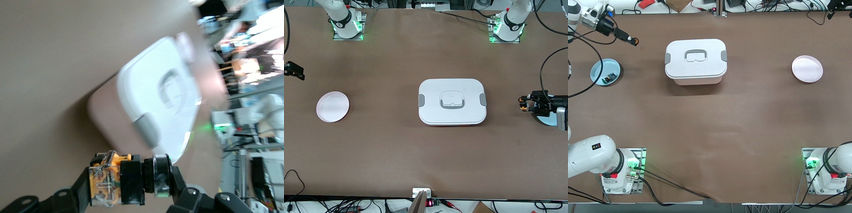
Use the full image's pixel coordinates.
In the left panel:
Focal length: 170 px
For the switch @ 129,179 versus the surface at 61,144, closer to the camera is the switch @ 129,179.
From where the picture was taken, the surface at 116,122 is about 0.318 meters away.
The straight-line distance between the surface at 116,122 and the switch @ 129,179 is 0.192 meters.
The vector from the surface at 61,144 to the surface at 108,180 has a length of 0.254 meters.
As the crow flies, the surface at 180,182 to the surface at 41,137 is 0.292 meters.
